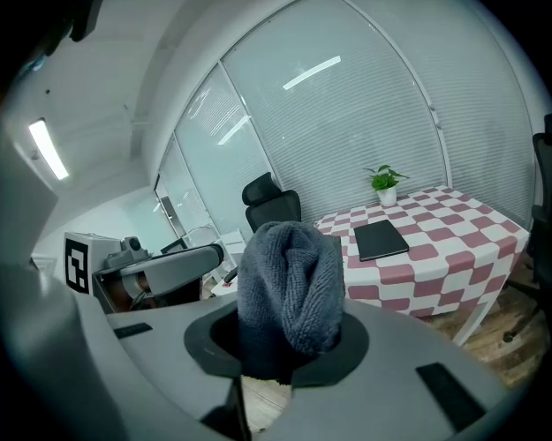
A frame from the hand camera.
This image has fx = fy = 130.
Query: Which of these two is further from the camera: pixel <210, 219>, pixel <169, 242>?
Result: Pixel <169, 242> is farther.
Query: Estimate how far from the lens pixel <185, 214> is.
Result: Depth: 1.98 m.
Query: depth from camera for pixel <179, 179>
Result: Close to 1.67 m.
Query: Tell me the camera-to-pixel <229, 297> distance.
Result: Close to 0.09 m.
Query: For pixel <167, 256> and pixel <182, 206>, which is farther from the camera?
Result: Pixel <182, 206>, I'd say.
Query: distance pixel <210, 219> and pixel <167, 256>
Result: Close to 1.67 m.
